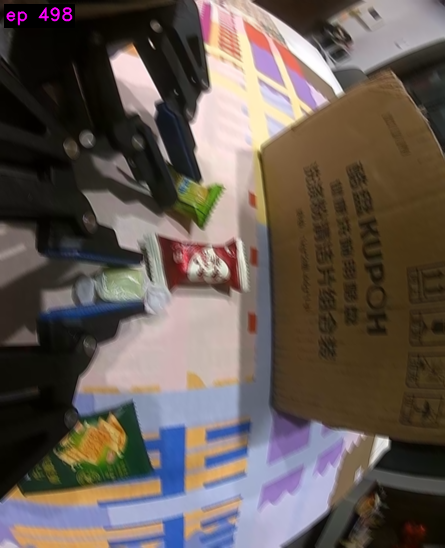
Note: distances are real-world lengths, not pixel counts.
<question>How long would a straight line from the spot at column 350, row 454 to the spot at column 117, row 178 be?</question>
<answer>17.3 in</answer>
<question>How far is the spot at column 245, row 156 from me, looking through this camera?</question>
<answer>8.2 in</answer>
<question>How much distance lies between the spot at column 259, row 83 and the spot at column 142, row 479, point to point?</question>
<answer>17.1 in</answer>
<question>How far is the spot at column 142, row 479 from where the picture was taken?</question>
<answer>4.4 in</answer>
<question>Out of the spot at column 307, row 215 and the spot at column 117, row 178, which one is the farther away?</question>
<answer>the spot at column 307, row 215</answer>
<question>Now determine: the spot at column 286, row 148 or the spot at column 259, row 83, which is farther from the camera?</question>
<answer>the spot at column 259, row 83</answer>
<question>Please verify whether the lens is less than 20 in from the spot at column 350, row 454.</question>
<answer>yep</answer>
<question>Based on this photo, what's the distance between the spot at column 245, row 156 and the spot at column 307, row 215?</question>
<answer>3.5 in</answer>
